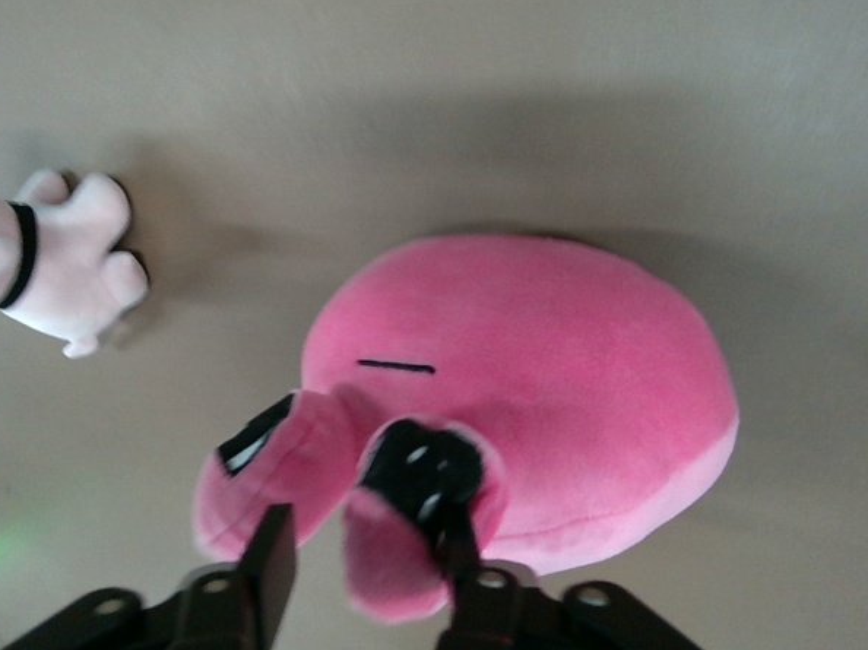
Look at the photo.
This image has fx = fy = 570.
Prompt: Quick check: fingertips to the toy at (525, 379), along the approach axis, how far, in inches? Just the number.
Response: 2.0

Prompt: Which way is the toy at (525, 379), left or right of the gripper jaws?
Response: right

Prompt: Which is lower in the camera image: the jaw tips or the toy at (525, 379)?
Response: the jaw tips

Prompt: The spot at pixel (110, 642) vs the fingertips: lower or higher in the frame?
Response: lower

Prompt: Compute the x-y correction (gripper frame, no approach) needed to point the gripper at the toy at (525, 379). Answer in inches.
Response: 2.2 right, 1.4 up

